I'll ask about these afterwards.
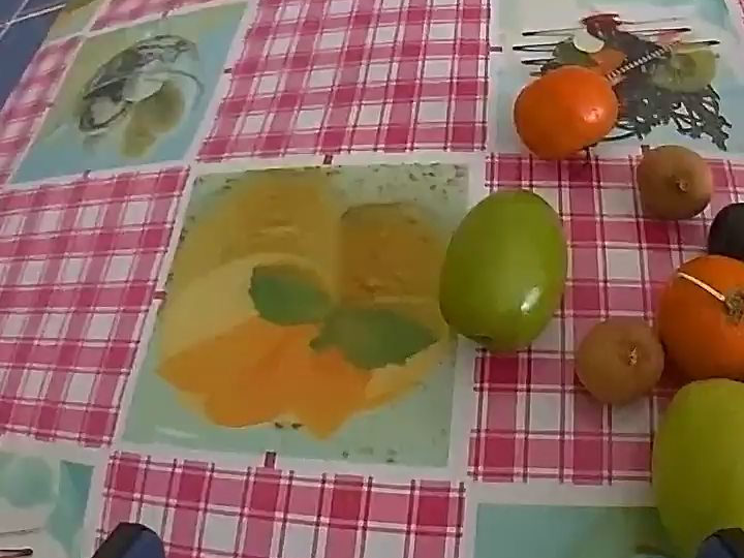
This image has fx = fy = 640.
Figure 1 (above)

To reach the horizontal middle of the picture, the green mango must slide left.
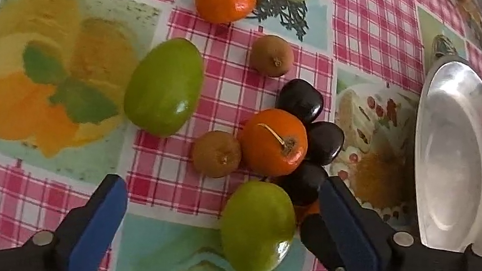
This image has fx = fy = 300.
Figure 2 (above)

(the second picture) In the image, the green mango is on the left.
